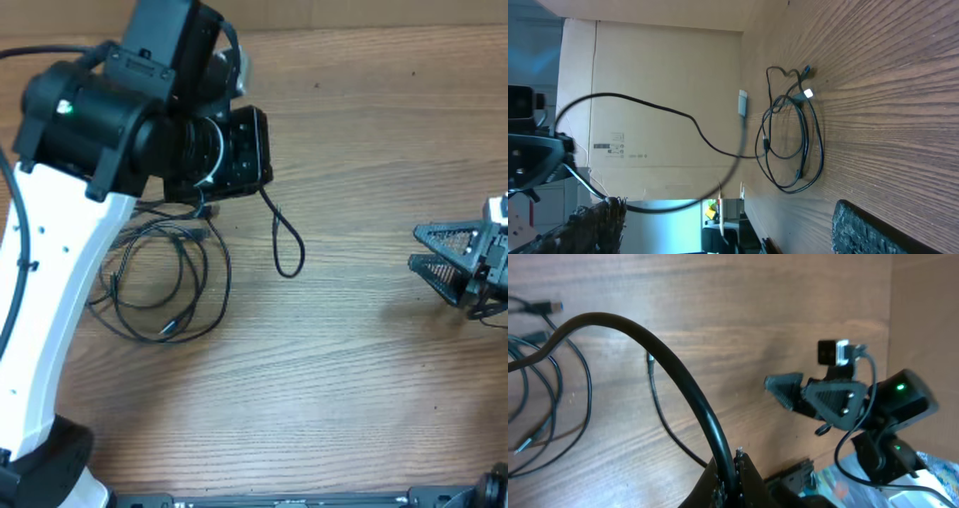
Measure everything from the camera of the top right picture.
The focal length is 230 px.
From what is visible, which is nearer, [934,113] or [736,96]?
[934,113]

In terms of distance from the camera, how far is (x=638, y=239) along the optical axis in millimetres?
3579

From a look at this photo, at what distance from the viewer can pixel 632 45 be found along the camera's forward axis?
3.313ft

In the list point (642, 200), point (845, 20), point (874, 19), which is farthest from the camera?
point (642, 200)

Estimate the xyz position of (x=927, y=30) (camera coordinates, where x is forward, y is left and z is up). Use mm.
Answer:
(185, -157, 78)

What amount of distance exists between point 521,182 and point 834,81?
1.319ft

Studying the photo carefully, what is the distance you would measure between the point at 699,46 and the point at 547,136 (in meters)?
0.87

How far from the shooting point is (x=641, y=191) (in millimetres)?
1003

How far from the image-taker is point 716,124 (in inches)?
41.48

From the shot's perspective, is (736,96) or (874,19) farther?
(736,96)

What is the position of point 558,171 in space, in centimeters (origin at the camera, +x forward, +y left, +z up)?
(26.6, 20.5, -5.3)

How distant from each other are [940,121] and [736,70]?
3.091 ft

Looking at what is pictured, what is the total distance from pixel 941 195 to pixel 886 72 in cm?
11.8

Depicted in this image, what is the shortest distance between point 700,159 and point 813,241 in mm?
714

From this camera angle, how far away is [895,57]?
0.22m

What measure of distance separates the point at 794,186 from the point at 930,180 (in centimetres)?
29.2

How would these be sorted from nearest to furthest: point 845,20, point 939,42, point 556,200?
point 939,42, point 845,20, point 556,200

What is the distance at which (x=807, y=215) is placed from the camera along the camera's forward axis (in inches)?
16.00

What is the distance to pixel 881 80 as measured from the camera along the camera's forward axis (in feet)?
0.77

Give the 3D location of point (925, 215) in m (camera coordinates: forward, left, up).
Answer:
(0.190, -0.158, -0.073)

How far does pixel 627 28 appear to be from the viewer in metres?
1.01

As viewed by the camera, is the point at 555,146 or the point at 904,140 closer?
the point at 904,140

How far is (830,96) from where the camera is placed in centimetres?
33.0
